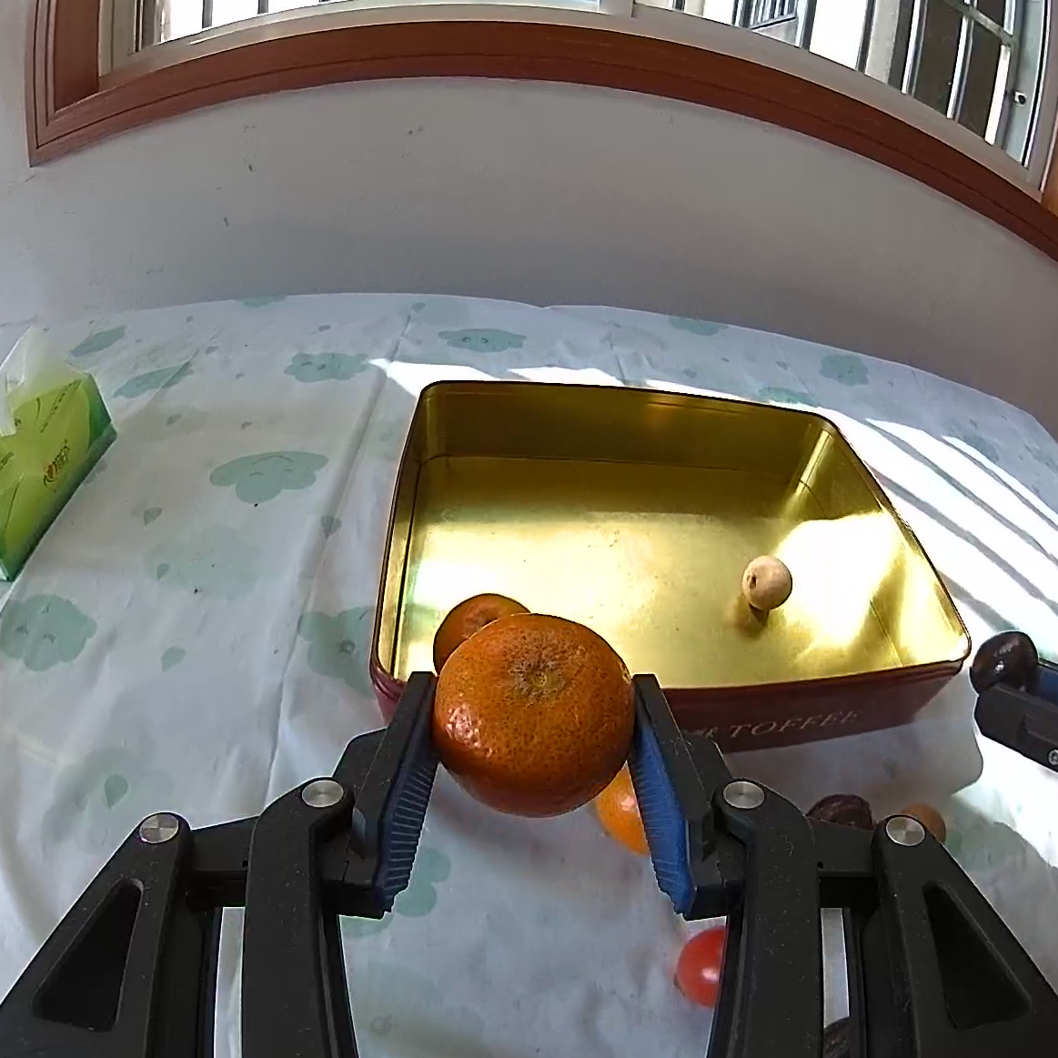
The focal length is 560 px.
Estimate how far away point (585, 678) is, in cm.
10.0
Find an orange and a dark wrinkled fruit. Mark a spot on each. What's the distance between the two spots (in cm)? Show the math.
Orange: pixel (535, 699), depth ≈ 9.6 cm
Dark wrinkled fruit: pixel (838, 810), depth ≈ 15.6 cm
Gap across the image ≈ 12.5 cm
Depth gap = 15.6 - 9.6 = 6.0 cm
Straight-line distance = sqrt(gap across the image^2 + depth gap^2) = sqrt(12.5^2 + 6.0^2) = 13.9 cm
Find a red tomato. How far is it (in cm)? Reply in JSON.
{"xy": [697, 974], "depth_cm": 12.0}
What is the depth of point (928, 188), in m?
0.455
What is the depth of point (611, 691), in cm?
10.1
